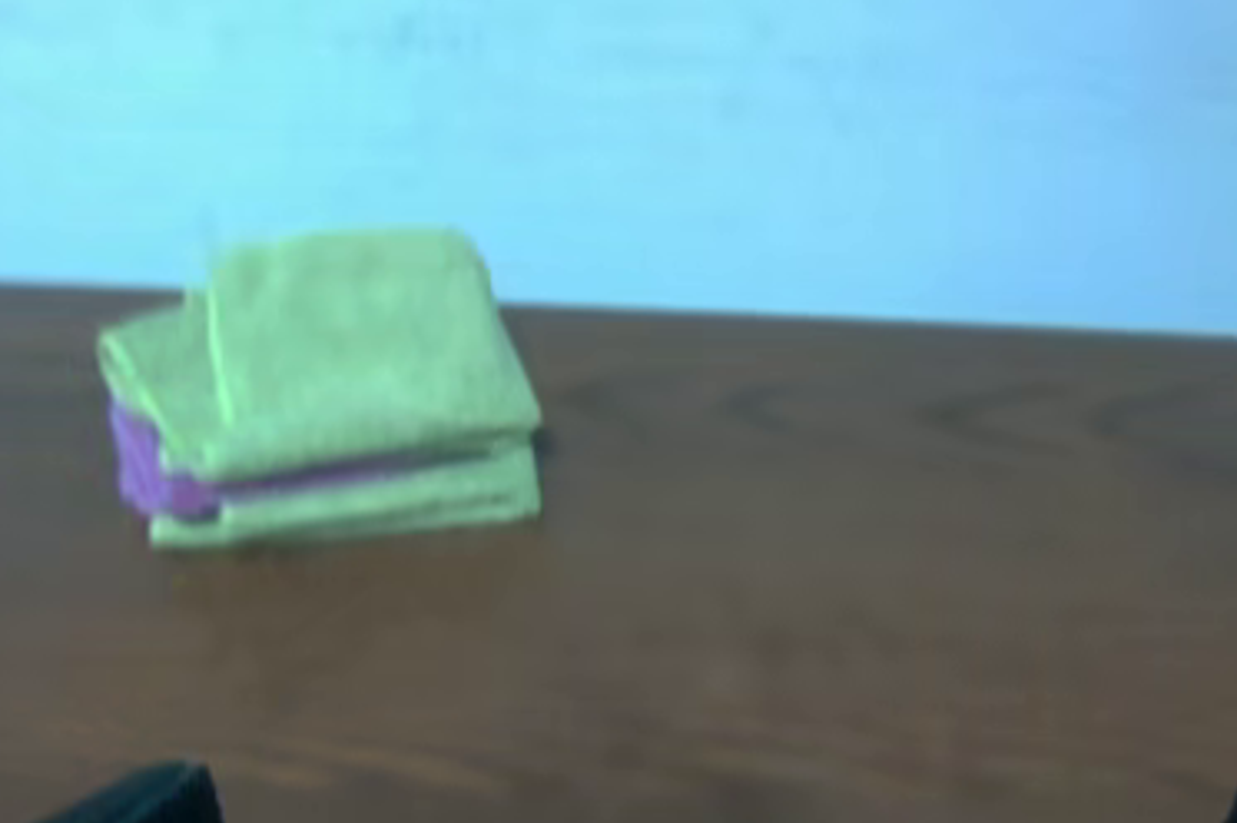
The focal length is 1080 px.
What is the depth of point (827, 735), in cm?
40.8
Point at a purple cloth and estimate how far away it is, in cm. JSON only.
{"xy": [160, 492], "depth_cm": 44.5}
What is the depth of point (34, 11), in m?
0.598
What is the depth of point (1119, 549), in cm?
50.7
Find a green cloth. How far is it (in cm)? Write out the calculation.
Pixel: (329, 360)
Edge pixels: (131, 405), (521, 366)
Size in pixels = √((521 − 131)² + (405 − 366)²) = 392 px
Physical size ≈ 16.8 cm
Depth = focal length × physical size / size in pixels = 1080 × 16.8 / 392 = 46.3 cm
